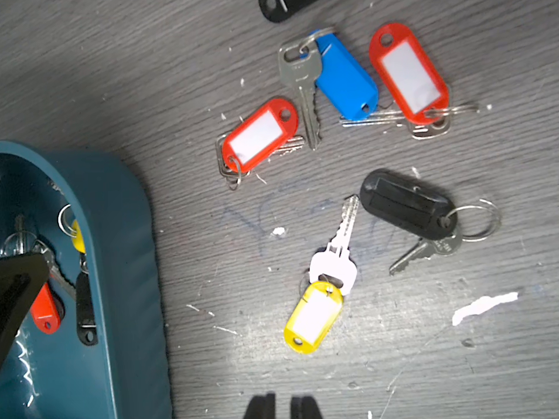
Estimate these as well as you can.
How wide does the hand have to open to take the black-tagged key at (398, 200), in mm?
23 mm.
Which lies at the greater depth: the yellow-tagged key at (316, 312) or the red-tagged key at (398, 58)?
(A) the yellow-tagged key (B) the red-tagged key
(A)
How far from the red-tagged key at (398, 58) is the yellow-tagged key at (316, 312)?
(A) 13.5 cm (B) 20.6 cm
(A)
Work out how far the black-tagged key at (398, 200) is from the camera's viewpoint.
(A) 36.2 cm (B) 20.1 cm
(B)
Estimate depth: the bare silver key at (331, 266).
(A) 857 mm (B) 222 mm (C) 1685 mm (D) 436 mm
(B)
